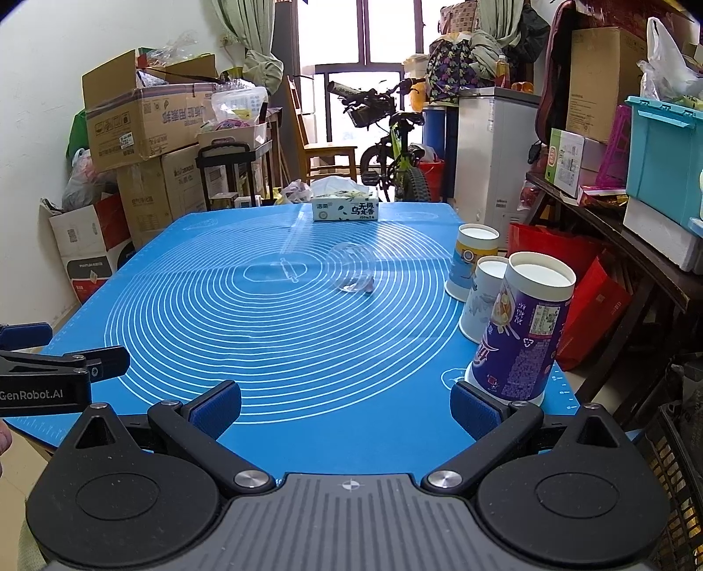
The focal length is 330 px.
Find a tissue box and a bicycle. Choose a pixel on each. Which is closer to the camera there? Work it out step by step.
Tissue box: at (328, 207), depth ~ 62.9 cm
Bicycle: at (367, 108), depth ~ 141.1 cm
Depths: 62.9 < 141.1
Closer to the camera: tissue box
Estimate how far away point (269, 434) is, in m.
0.248
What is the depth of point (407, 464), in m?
0.223
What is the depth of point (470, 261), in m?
0.370
